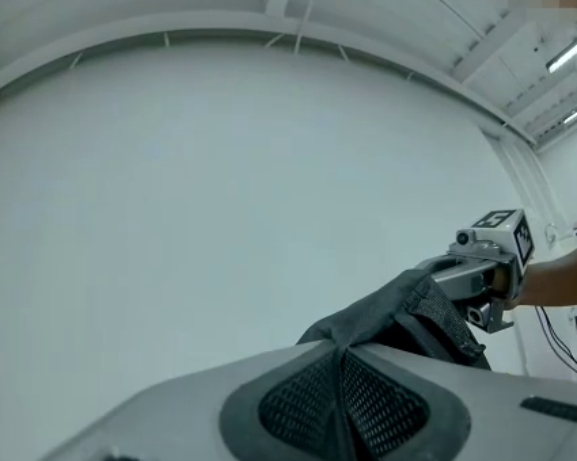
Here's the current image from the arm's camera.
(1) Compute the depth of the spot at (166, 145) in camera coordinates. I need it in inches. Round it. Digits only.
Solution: 25
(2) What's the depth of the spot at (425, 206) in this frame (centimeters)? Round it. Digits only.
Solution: 76
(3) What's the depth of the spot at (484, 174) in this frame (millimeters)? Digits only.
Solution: 1058
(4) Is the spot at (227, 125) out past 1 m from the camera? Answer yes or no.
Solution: no
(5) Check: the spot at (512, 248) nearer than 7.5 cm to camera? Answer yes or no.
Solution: no
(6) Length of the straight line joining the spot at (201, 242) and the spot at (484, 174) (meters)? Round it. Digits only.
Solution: 1.78
